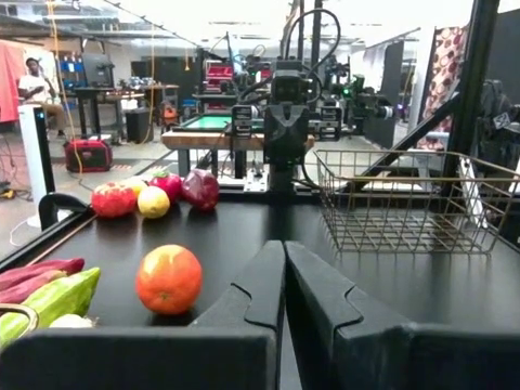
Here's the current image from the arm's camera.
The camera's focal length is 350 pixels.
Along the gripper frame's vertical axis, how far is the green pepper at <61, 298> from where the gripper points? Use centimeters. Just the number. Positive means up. -15.4
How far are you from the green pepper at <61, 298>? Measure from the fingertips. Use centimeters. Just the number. 31.7
